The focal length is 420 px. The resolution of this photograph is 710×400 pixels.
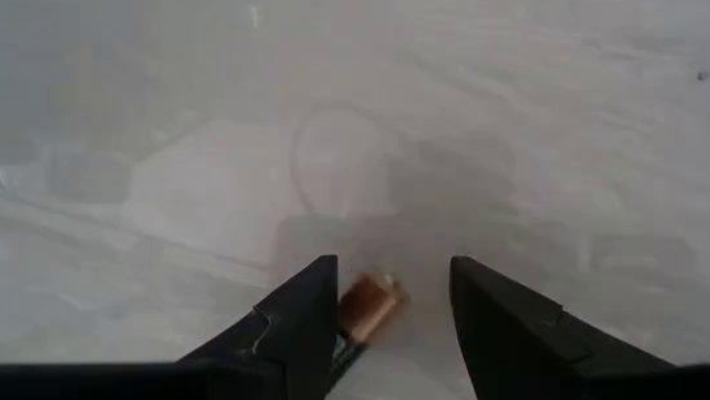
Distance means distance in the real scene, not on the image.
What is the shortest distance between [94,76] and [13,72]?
35 mm

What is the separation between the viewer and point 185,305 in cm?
13.5

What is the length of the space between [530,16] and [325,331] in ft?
0.303

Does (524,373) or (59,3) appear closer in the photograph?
(524,373)

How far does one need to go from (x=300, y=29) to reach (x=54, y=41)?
0.297 ft

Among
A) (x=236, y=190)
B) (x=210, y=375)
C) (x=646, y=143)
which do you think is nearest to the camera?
(x=210, y=375)

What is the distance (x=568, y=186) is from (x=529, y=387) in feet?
0.192

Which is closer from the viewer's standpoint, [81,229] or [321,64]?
[321,64]

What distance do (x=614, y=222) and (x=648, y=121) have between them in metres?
0.026

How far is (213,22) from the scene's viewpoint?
0.129 m

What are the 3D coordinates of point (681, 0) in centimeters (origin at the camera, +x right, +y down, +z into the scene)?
(7.8, -4.8, 9.9)

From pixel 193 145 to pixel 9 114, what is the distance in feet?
0.251

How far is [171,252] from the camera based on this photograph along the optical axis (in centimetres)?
13.5

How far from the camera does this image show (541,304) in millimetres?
75

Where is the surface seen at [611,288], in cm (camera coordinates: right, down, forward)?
(6.4, 2.2, 10.5)

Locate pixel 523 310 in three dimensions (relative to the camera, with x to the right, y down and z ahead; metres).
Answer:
(0.029, 0.019, 0.072)

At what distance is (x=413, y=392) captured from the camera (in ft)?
0.387

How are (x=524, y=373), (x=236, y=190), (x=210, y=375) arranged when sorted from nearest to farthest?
(x=210, y=375)
(x=524, y=373)
(x=236, y=190)

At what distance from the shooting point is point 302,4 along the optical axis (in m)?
0.122

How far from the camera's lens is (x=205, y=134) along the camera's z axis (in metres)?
0.131

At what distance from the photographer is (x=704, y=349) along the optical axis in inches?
3.96

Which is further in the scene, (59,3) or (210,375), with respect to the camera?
(59,3)

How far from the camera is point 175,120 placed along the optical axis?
0.438 ft
